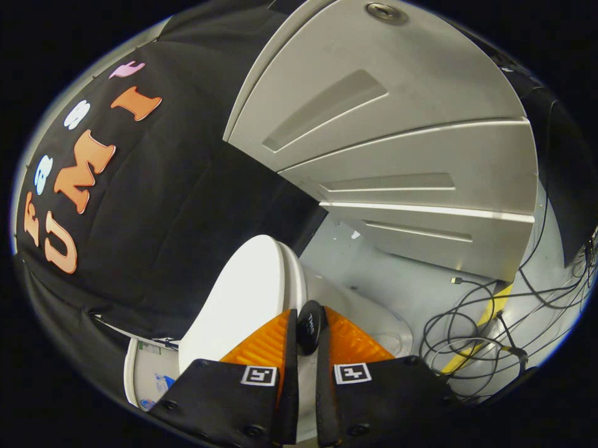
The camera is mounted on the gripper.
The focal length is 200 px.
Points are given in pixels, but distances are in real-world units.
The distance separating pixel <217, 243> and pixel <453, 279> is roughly 103.2 cm.
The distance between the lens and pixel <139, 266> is 83.4 cm.
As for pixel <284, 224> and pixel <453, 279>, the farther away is pixel <284, 224>.
